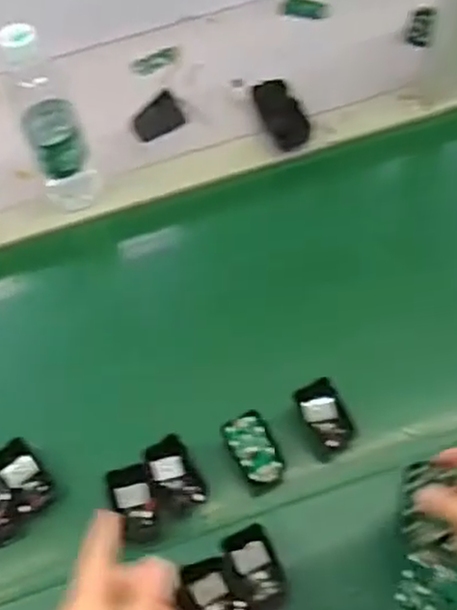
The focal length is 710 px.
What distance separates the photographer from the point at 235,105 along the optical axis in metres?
0.915

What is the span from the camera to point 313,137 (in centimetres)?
87.9

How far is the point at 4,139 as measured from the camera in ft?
3.023

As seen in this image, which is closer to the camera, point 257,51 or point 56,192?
point 56,192

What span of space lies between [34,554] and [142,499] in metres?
0.120

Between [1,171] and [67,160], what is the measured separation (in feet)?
0.538

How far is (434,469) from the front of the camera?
1.880 feet

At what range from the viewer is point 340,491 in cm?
66.5

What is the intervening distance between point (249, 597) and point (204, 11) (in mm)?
843

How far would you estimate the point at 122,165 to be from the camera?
879mm

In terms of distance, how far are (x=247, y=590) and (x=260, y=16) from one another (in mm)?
791

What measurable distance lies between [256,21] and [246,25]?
0.057 feet

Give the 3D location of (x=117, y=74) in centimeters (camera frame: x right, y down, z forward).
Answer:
(-14.9, -30.5, 96.3)

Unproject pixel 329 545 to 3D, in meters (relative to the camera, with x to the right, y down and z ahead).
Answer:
(0.094, 0.225, 0.648)

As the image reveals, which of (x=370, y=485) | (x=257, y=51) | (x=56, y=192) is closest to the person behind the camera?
(x=370, y=485)

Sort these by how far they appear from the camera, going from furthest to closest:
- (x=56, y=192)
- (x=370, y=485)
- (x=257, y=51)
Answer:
(x=257, y=51) > (x=56, y=192) > (x=370, y=485)

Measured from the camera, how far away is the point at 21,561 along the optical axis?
0.665 m

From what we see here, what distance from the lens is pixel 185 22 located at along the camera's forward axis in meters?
1.069

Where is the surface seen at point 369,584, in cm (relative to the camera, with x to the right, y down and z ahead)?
(12.9, 25.4, 62.8)

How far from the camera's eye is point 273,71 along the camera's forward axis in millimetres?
954

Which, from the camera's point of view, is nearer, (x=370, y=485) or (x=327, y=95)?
(x=370, y=485)

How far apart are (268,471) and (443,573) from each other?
0.600 feet
